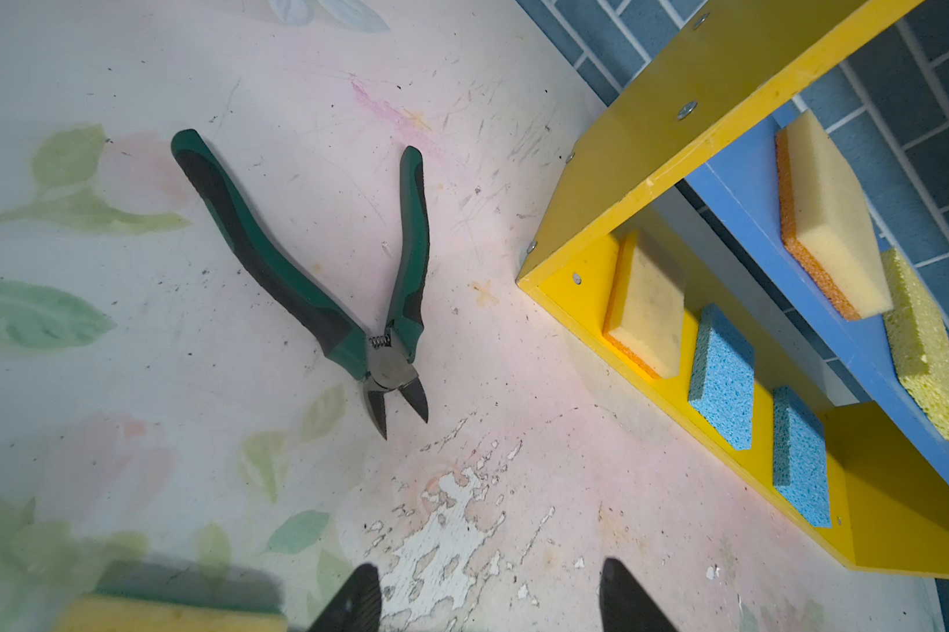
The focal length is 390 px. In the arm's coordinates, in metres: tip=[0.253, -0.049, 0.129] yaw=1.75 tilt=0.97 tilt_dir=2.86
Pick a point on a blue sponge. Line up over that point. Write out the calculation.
Blue sponge: at (719, 396)
Going straight down, the gripper lands at: (344, 546)
Error right in the picture ~ 0.317 m
Error up in the picture ~ 0.105 m
Picture right, in the arm's axes = (cos(yaw), sin(yaw)) = (cos(1.75), sin(1.75)) = (-0.178, 0.984)
Picture up, in the arm's axes = (-sin(yaw), cos(yaw)) = (-0.984, -0.178)
Move = error right * picture right + error up * picture up = 0.317 * (-0.178, 0.984) + 0.105 * (-0.984, -0.178) = (-0.160, 0.293) m
New position = tip + move = (0.253, -0.049) + (-0.160, 0.293) = (0.093, 0.244) m
Distance to move = sqrt((-0.160)**2 + 0.293**2) = 0.334 m
Lined up to begin with (within 0.02 m)? 0.334 >= 0.02, so no
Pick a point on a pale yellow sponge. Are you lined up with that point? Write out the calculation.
Pale yellow sponge: at (928, 374)
Going straight down, the gripper lands at: (344, 546)
Error right in the picture ~ 0.299 m
Error up in the picture ~ 0.087 m
Picture right, in the arm's axes = (cos(yaw), sin(yaw)) = (cos(1.75), sin(1.75)) = (-0.178, 0.984)
Picture up, in the arm's axes = (-sin(yaw), cos(yaw)) = (-0.984, -0.178)
Move = error right * picture right + error up * picture up = 0.299 * (-0.178, 0.984) + 0.087 * (-0.984, -0.178) = (-0.139, 0.279) m
New position = tip + move = (0.253, -0.049) + (-0.139, 0.279) = (0.114, 0.230) m
Distance to move = sqrt((-0.139)**2 + 0.279**2) = 0.312 m
Lined up (within 0.02 m)? 0.312 >= 0.02, so no
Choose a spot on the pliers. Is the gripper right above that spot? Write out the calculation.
Pliers: at (375, 359)
Going straight down, the gripper lands at: (344, 546)
Error right in the picture ~ 0.002 m
Error up in the picture ~ 0.085 m
Picture right, in the arm's axes = (cos(yaw), sin(yaw)) = (cos(1.75), sin(1.75)) = (-0.178, 0.984)
Picture up, in the arm's axes = (-sin(yaw), cos(yaw)) = (-0.984, -0.178)
Move = error right * picture right + error up * picture up = 0.002 * (-0.178, 0.984) + 0.085 * (-0.984, -0.178) = (-0.084, -0.013) m
New position = tip + move = (0.253, -0.049) + (-0.084, -0.013) = (0.169, -0.062) m
Distance to move = sqrt((-0.084)**2 + (-0.013)**2) = 0.085 m
Lined up (within 0.02 m)? 0.085 >= 0.02, so no
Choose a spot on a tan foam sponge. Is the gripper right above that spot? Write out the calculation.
Tan foam sponge: at (828, 234)
Going straight down, the gripper lands at: (344, 546)
Error right in the picture ~ 0.180 m
Error up in the picture ~ 0.136 m
Picture right, in the arm's axes = (cos(yaw), sin(yaw)) = (cos(1.75), sin(1.75)) = (-0.178, 0.984)
Picture up, in the arm's axes = (-sin(yaw), cos(yaw)) = (-0.984, -0.178)
Move = error right * picture right + error up * picture up = 0.180 * (-0.178, 0.984) + 0.136 * (-0.984, -0.178) = (-0.166, 0.153) m
New position = tip + move = (0.253, -0.049) + (-0.166, 0.153) = (0.087, 0.104) m
Distance to move = sqrt((-0.166)**2 + 0.153**2) = 0.226 m
Lined up (within 0.02 m)? 0.226 >= 0.02, so no
